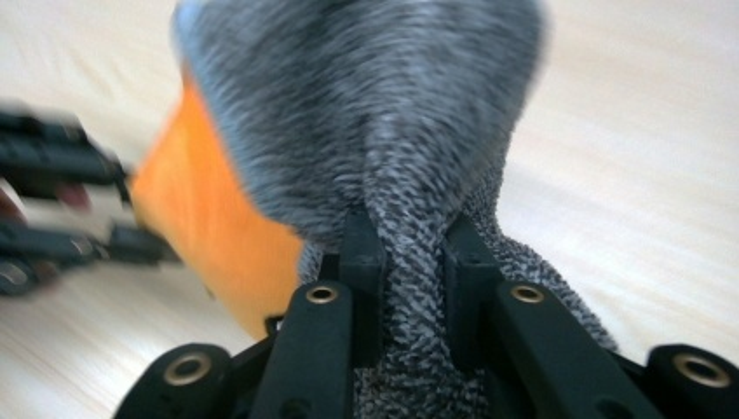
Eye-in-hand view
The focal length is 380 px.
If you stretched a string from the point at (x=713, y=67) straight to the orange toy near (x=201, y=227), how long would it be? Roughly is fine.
about 36 cm
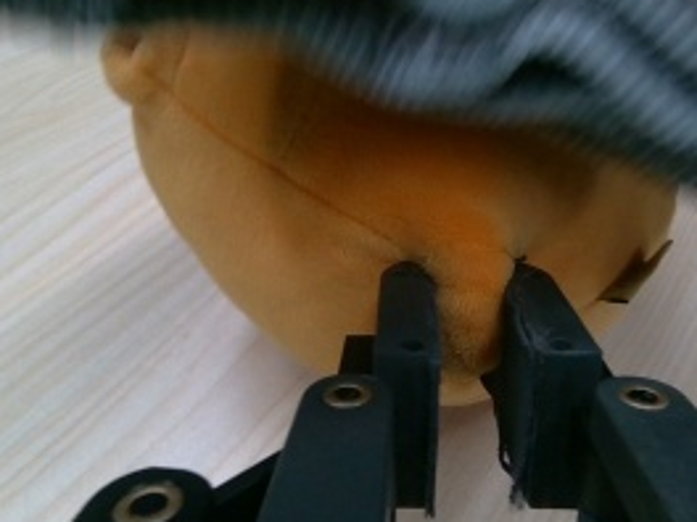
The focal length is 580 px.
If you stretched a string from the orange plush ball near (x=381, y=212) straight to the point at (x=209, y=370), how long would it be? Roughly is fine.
about 10 cm
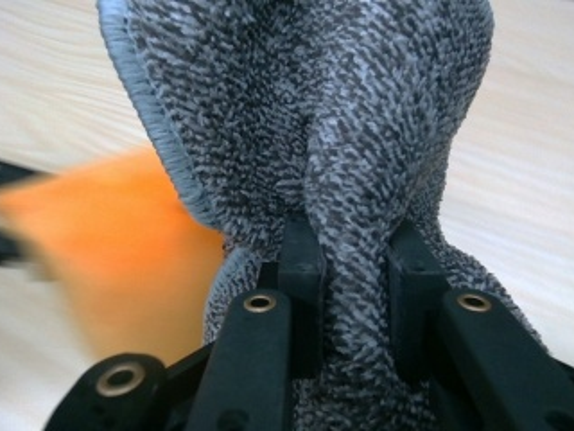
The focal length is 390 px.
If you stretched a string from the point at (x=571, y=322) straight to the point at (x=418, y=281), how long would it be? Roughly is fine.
about 23 cm
